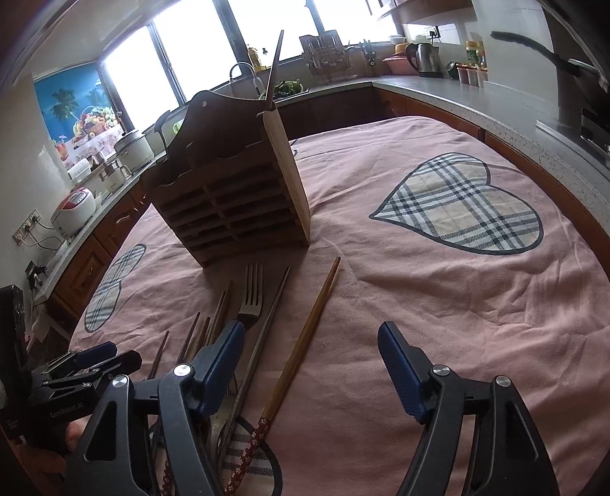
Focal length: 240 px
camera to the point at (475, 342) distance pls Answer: Approx. 12.0 cm.
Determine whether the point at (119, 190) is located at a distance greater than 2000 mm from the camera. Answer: No.
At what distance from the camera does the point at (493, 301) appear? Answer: Approx. 13.4 cm.
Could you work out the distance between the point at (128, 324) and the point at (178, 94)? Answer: Approx. 219.8 cm.
